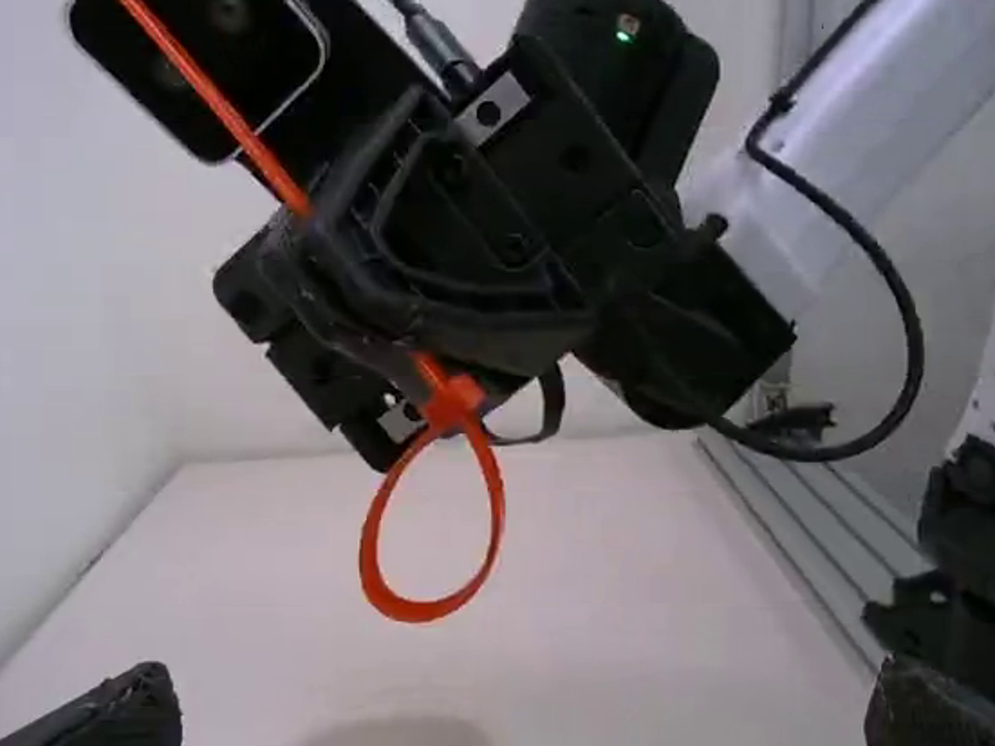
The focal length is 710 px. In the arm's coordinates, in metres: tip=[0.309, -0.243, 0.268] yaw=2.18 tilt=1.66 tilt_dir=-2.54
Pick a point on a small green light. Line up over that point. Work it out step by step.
Small green light: pixel (623, 29)
Where the gripper would land: below the image
Gap right in the image ≈ 0.042 m
Gap up in the image ≈ 0.178 m
Image right, in the arm's axes = (cos(yaw), sin(yaw)) = (cos(2.18), sin(2.18)) = (-0.572, 0.820)
Image up, in the arm's axes = (-sin(yaw), cos(yaw)) = (-0.820, -0.572)
Move = gap right · image right + gap up · image up = 0.042 · (-0.572, 0.820) + 0.178 · (-0.820, -0.572) = (-0.170, -0.067) m
Goal = tip + move = (0.309, -0.243) + (-0.170, -0.067) = (0.139, -0.310) m
Length of the move = √((-0.170)² + (-0.067)²) = 0.183 m
Lined up already (within 0.02 m)? 0.183 ≥ 0.02, so no
